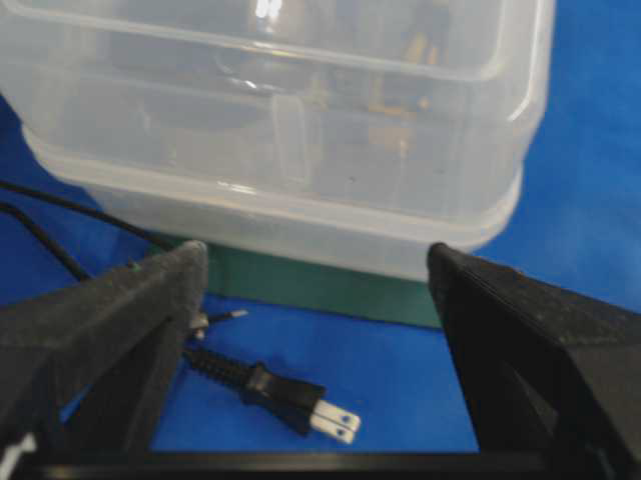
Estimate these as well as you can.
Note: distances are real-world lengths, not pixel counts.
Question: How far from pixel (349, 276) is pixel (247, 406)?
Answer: 7 centimeters

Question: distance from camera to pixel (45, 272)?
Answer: 30 centimeters

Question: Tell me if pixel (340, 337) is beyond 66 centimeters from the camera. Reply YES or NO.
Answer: NO

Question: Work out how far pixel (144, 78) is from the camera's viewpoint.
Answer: 19 centimeters

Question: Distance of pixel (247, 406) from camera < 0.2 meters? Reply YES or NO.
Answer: NO

